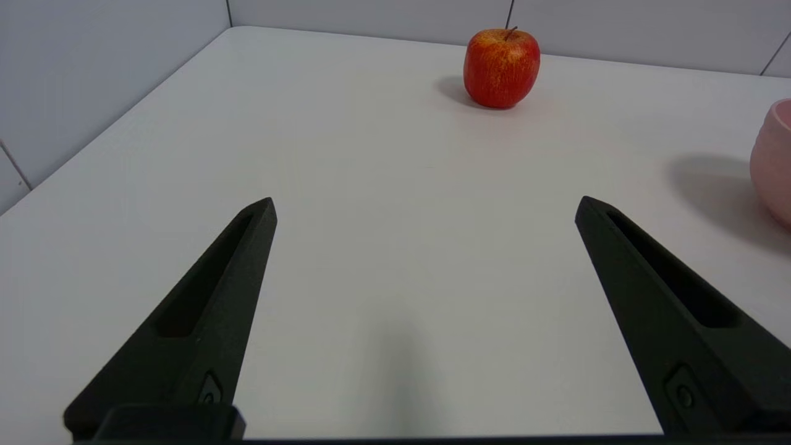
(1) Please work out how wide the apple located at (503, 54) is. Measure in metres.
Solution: 0.08 m
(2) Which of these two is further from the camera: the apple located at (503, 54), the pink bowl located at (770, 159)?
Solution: The apple
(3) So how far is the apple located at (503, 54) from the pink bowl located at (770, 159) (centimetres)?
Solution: 23 cm
